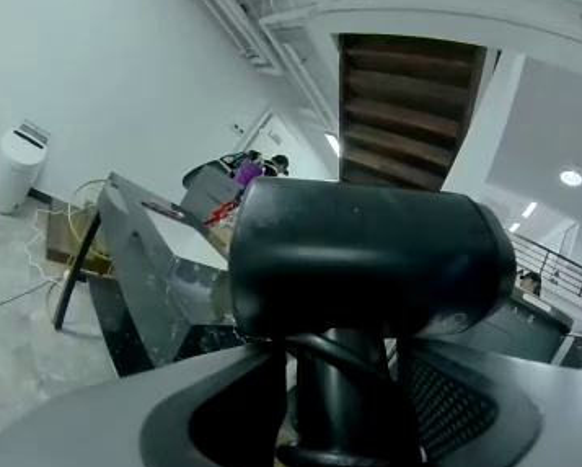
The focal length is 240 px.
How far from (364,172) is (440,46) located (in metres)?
1.54

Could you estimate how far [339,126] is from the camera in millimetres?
2471

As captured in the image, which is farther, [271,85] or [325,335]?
[271,85]

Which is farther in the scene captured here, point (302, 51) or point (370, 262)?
point (302, 51)

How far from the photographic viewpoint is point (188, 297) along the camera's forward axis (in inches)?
19.99

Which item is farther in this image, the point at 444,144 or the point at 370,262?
the point at 444,144

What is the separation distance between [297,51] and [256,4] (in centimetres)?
71.2

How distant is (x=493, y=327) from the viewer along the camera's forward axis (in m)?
0.70

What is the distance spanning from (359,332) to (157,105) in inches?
119.99

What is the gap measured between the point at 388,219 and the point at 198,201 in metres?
1.72

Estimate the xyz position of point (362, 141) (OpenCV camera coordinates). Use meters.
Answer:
(0.722, -0.968, 2.371)

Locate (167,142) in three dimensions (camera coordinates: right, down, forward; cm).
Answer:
(-142.4, -99.2, 263.5)

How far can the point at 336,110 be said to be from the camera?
3.15 m

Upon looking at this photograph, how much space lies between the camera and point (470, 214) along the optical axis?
0.304 ft

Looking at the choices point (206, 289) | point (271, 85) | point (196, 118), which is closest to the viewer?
point (206, 289)

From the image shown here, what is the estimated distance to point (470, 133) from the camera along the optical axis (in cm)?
94.0

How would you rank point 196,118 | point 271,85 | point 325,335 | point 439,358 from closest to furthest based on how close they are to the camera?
point 439,358
point 325,335
point 196,118
point 271,85

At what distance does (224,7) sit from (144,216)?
2525mm

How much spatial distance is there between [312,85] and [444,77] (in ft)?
5.49

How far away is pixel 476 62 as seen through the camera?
3.898 ft

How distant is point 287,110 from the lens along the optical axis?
3.59 m

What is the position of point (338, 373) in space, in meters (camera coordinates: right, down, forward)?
(0.018, 0.060, 0.097)

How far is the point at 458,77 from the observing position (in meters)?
1.37
